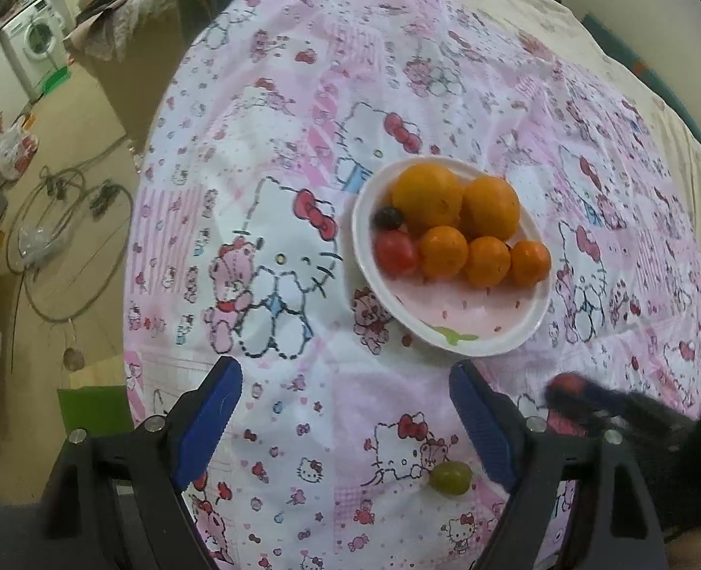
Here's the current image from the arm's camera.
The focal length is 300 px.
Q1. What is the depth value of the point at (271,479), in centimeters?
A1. 16.6 centimeters.

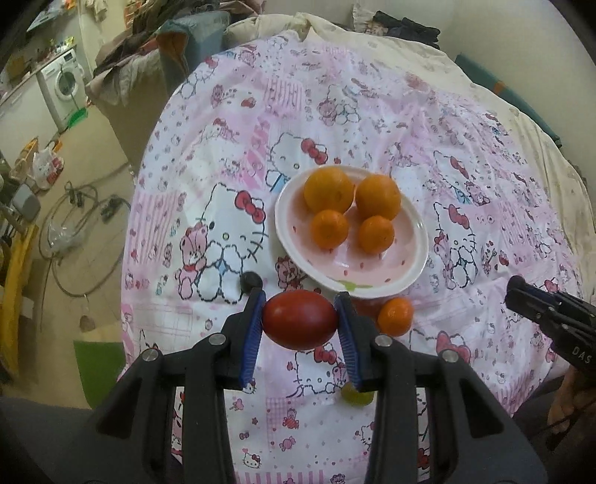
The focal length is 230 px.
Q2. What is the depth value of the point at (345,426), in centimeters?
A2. 16.2 centimeters.

